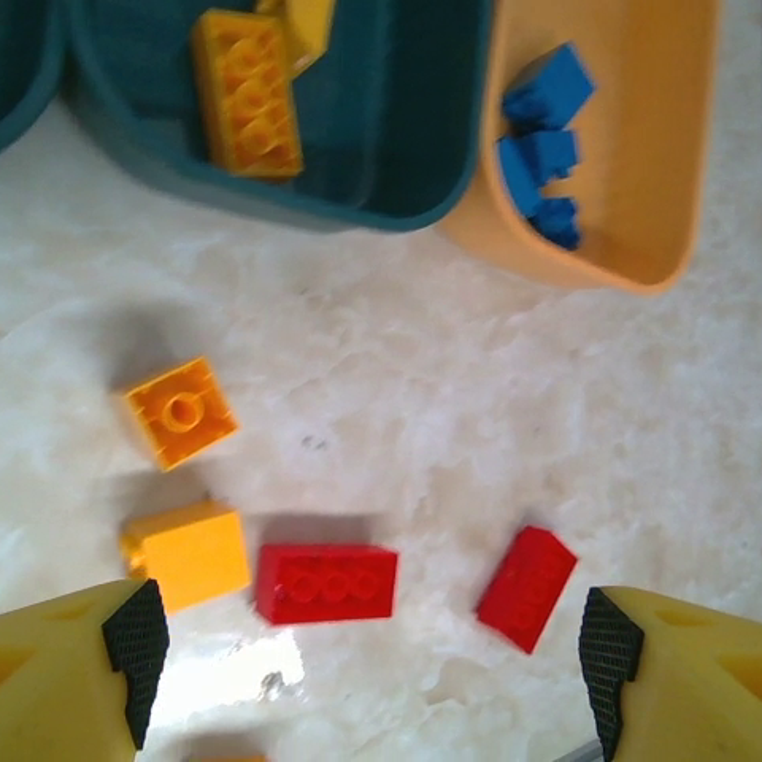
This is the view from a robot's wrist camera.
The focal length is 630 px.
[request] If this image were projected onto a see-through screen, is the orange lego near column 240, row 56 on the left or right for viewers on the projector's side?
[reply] left
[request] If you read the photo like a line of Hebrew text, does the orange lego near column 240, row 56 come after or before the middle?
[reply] after
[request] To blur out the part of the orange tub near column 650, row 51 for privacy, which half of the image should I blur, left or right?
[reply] right
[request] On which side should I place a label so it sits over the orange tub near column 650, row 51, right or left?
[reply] right
